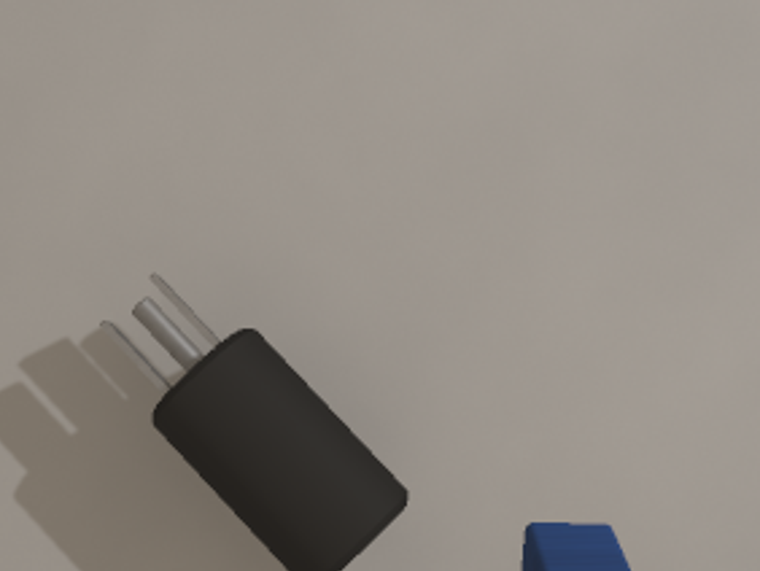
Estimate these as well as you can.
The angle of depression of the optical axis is 85 degrees.
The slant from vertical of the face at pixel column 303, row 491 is 90 degrees.
